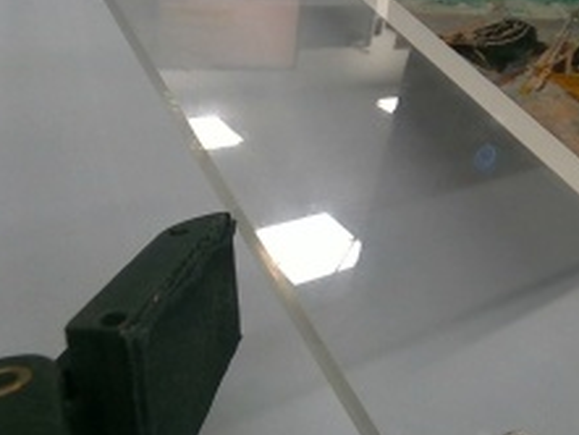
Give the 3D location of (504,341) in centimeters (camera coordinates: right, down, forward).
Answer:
(6.4, 3.7, 16.2)

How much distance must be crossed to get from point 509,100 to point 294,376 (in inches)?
3.69

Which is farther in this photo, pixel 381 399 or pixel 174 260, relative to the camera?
pixel 381 399

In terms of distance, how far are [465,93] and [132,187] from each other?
91mm

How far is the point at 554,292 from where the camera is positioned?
0.178m

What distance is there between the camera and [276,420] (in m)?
0.132

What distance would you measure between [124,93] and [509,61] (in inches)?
4.55

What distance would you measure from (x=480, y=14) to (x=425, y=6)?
2.2 centimetres

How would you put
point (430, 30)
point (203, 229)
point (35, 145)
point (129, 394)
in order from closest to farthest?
point (129, 394)
point (203, 229)
point (35, 145)
point (430, 30)

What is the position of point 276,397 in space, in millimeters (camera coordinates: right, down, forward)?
(-3, 42, 135)

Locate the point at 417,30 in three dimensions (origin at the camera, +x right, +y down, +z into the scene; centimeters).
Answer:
(4.1, -5.9, 17.5)

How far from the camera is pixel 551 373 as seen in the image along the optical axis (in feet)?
0.526

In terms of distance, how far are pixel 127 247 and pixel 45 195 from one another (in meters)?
0.023

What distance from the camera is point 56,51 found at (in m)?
0.170

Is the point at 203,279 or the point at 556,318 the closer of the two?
the point at 203,279

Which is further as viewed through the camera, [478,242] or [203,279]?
[478,242]

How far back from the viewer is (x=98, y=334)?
65mm

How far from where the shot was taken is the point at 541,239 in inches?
7.43

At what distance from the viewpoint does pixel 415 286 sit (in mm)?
164

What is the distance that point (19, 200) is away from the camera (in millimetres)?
143

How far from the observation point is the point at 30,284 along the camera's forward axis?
0.134m

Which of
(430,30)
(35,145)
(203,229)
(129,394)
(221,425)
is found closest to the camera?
(129,394)

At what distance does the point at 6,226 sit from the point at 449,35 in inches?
5.25
